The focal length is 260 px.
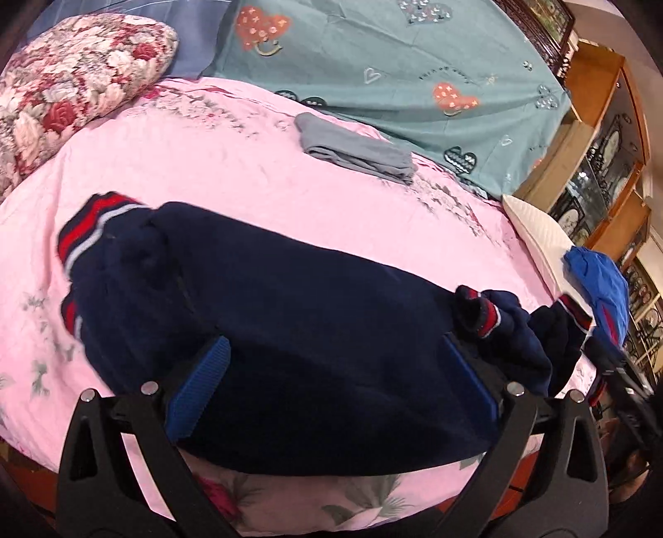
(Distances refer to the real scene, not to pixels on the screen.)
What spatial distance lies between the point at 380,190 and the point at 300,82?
42.5cm

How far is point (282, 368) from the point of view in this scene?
122 mm

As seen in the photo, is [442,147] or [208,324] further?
[442,147]

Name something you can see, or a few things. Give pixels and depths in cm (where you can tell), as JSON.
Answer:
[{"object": "navy pants", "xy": [290, 290]}, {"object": "floral pillow", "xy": [62, 91]}, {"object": "white pillow", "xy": [535, 232], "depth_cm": 67.1}, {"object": "red-and-white striped waistband", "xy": [89, 232]}, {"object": "folded grey garment", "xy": [356, 151], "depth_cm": 46.9}, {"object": "striped cuffs", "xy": [485, 315]}]

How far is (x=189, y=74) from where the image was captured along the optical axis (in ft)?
1.442

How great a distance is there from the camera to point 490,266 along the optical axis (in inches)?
18.18

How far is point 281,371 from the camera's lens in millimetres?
122

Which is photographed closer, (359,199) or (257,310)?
(257,310)

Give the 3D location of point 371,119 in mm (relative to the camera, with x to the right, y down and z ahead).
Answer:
(116, -416, 649)

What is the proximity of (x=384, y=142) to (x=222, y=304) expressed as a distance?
561mm

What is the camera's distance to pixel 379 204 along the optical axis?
1.334 ft

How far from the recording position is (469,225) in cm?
55.9

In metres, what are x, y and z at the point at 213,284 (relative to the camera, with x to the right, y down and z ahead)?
(-0.065, 0.012, 0.129)

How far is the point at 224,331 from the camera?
12.0cm

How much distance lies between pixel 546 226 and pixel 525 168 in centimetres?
27.6

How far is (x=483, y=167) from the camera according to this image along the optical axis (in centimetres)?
78.8

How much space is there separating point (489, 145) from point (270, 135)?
77.5cm

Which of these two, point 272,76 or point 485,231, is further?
point 485,231
